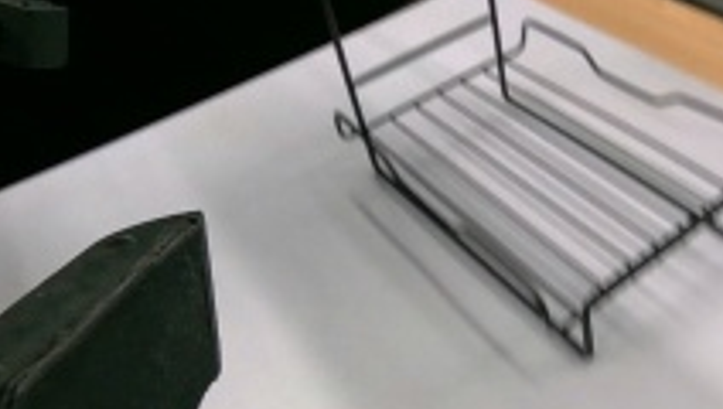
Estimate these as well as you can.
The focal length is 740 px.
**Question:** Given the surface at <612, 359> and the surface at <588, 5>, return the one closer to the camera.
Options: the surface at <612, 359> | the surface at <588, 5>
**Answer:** the surface at <612, 359>

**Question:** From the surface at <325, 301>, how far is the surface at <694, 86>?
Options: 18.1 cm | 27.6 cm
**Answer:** 27.6 cm

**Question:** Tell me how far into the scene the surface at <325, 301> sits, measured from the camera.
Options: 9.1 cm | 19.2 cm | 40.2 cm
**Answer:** 40.2 cm

